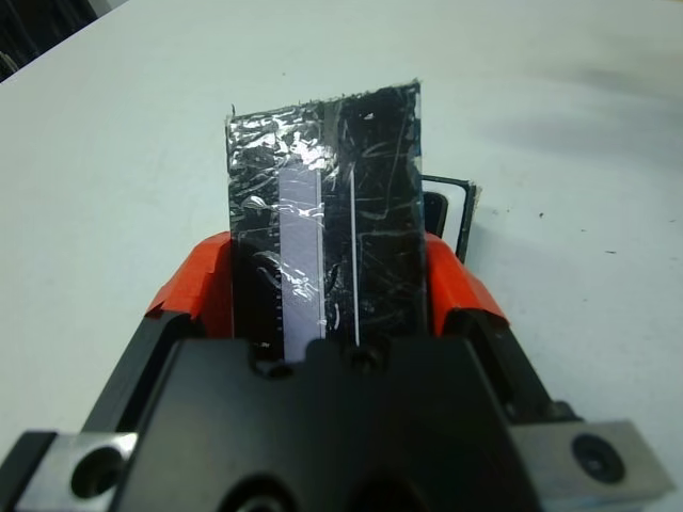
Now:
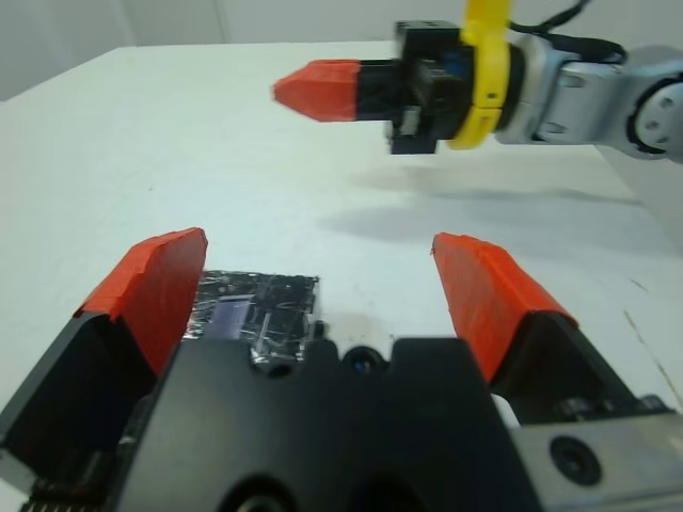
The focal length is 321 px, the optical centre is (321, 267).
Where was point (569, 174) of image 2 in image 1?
out of view
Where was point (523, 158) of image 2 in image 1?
out of view
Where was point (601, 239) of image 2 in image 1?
out of view
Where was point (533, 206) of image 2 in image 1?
out of view
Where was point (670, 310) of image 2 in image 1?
out of view
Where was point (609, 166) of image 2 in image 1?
out of view
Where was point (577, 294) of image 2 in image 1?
out of view
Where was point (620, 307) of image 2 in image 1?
out of view
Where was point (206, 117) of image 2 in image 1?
out of view
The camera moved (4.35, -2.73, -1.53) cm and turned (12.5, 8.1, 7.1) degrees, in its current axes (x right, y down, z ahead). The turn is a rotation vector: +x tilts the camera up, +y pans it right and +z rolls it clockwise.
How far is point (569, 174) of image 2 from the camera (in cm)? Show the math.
Match in image 1: out of view, so can't triangulate
Estimated depth ≈ 23.5 cm
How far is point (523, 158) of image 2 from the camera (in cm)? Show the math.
Match in image 1: out of view, so can't triangulate
Estimated depth ≈ 25.3 cm
